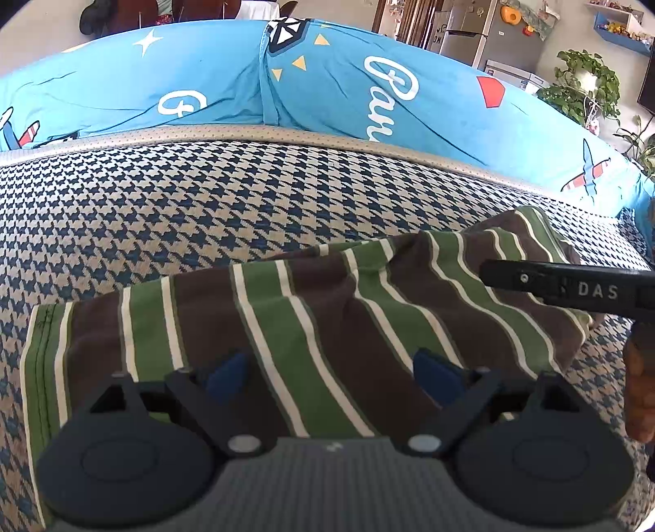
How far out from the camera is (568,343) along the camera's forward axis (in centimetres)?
19.7

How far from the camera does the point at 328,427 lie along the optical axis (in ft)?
0.459

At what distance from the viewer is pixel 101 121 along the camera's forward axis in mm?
311

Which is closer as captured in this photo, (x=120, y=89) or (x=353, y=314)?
(x=353, y=314)

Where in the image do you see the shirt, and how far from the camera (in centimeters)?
(303, 327), 17.3 centimeters

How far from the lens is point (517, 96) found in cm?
37.9

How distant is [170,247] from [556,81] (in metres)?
2.121

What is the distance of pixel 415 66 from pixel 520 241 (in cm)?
29.0

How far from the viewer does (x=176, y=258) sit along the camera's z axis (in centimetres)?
20.4

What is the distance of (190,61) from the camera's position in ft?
0.986

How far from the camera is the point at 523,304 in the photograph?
0.220 m

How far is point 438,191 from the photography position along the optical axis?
337 millimetres

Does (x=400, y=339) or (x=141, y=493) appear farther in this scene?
(x=400, y=339)

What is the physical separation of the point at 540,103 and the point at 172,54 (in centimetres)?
61.2

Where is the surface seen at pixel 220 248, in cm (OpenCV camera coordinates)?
(-8.6, -2.6, 21.9)

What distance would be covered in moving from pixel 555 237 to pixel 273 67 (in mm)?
412

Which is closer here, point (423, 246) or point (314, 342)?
point (314, 342)

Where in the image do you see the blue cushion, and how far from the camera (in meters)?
[327,82], 0.347 meters

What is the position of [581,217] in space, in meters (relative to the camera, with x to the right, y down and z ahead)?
(0.475, -0.124, 0.431)

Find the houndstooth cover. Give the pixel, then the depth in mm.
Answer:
[205,204], 248 mm
